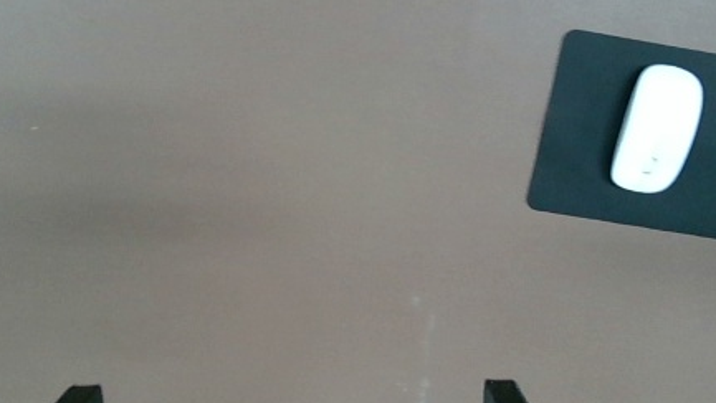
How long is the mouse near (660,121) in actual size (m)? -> 0.110
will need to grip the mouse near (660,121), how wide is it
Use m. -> 0.060
